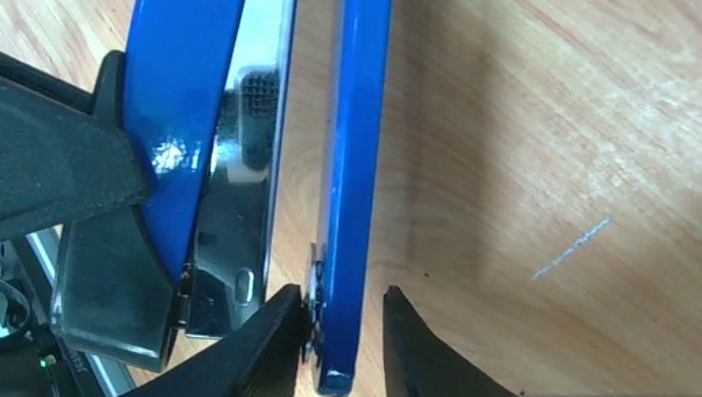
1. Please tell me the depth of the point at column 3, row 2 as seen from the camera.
33.7 centimeters
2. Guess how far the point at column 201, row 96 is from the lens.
11.6 centimeters
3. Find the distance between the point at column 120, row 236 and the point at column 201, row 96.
3.2 centimeters
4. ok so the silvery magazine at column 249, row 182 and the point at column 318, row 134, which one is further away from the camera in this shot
the point at column 318, row 134
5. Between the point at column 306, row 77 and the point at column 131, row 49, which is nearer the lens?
the point at column 131, row 49
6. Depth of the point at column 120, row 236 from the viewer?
11.7 centimeters
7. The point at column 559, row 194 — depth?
12.4 centimeters
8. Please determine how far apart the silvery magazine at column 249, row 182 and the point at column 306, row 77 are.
5.7 centimeters
